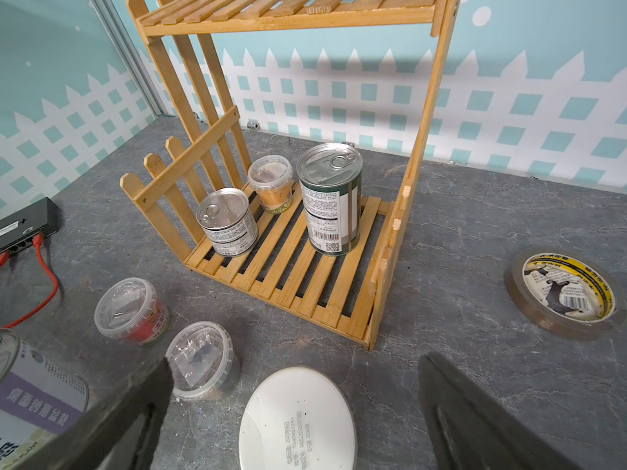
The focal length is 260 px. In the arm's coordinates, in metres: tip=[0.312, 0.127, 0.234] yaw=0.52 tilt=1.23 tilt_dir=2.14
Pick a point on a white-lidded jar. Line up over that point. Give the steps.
White-lidded jar: at (133, 317)
Going straight down, the gripper lands at: (320, 435)
Offset right in the picture ≈ -0.222 m
Offset up in the picture ≈ 0.114 m
Picture right, in the arm's axes = (cos(yaw), sin(yaw)) = (cos(0.52), sin(0.52)) = (0.868, 0.497)
Picture up, in the arm's axes = (-sin(yaw), cos(yaw)) = (-0.497, 0.868)
Move = offset right × picture right + offset up × picture up = -0.222 × (0.868, 0.497) + 0.114 × (-0.497, 0.868) = (-0.249, -0.011) m
New position = tip + move = (0.312, 0.127) + (-0.249, -0.011) = (0.063, 0.116) m
Distance to move = √((-0.249)² + (-0.011)²) = 0.249 m
Already lined up (within 0.02 m)? 0.249 ≥ 0.02, so no
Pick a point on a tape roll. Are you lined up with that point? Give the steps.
Tape roll: at (585, 317)
Going straight down, the gripper lands at: (320, 435)
Offset right in the picture ≈ 0.289 m
Offset up in the picture ≈ 0.105 m
Picture right, in the arm's axes = (cos(yaw), sin(yaw)) = (cos(0.52), sin(0.52)) = (0.868, 0.497)
Picture up, in the arm's axes = (-sin(yaw), cos(yaw)) = (-0.497, 0.868)
Move = offset right × picture right + offset up × picture up = 0.289 × (0.868, 0.497) + 0.105 × (-0.497, 0.868) = (0.199, 0.235) m
New position = tip + move = (0.312, 0.127) + (0.199, 0.235) = (0.511, 0.362) m
Distance to move = √(0.199² + 0.235²) = 0.308 m
Lined up (within 0.02 m)? 0.308 ≥ 0.02, so no
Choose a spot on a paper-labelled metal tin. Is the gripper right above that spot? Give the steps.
Paper-labelled metal tin: at (224, 214)
Going straight down, the gripper lands at: (320, 435)
Offset right in the picture ≈ -0.122 m
Offset up in the picture ≈ 0.242 m
Picture right, in the arm's axes = (cos(yaw), sin(yaw)) = (cos(0.52), sin(0.52)) = (0.868, 0.497)
Picture up, in the arm's axes = (-sin(yaw), cos(yaw)) = (-0.497, 0.868)
Move = offset right × picture right + offset up × picture up = -0.122 × (0.868, 0.497) + 0.242 × (-0.497, 0.868) = (-0.226, 0.149) m
New position = tip + move = (0.312, 0.127) + (-0.226, 0.149) = (0.086, 0.276) m
Distance to move = √((-0.226)² + 0.149²) = 0.271 m
Lined up (within 0.02 m)? 0.271 ≥ 0.02, so no
